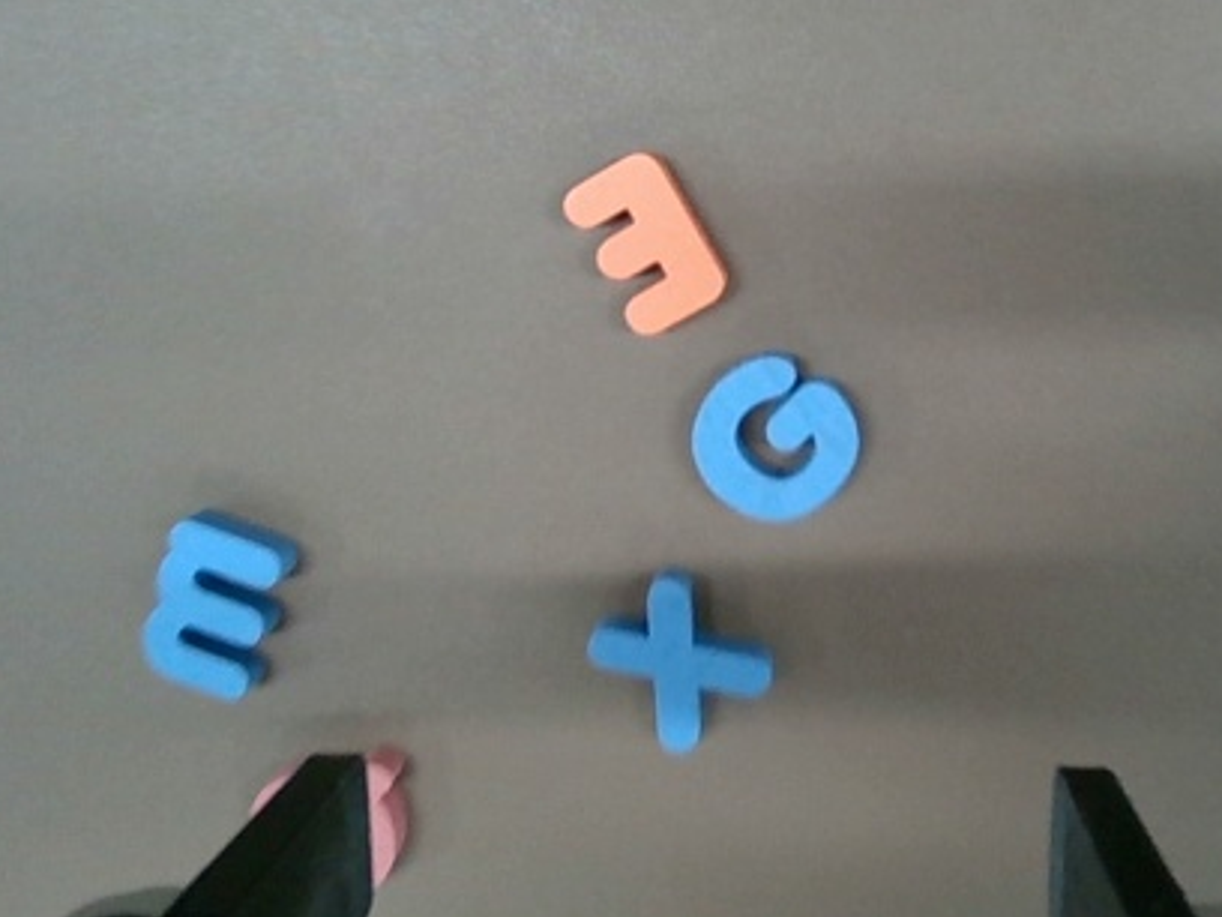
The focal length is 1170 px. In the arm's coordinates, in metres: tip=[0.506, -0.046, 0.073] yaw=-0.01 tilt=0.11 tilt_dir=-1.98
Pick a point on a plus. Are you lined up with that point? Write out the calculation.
Plus: at (678, 657)
Where the gripper would land: (753, 603)
Offset right in the image ~ -0.015 m
Offset up in the image ~ -0.009 m
Image right, in the arm's axes = (cos(yaw), sin(yaw)) = (cos(-0.01), sin(-0.01)) = (1.000, -0.010)
Image up, in the arm's axes = (-sin(yaw), cos(yaw)) = (0.010, 1.000)
Move = offset right * image right + offset up * image up = -0.015 * (1.000, -0.010) + (-0.009) * (0.010, 1.000) = (-0.015, -0.009) m
Goal = tip + move = (0.506, -0.046) + (-0.015, -0.009) = (0.491, -0.055) m
Length of the move = sqrt((-0.015)**2 + (-0.009)**2) = 0.017 m
Lined up (within 0.02 m)? 0.017 < 0.02, so yes
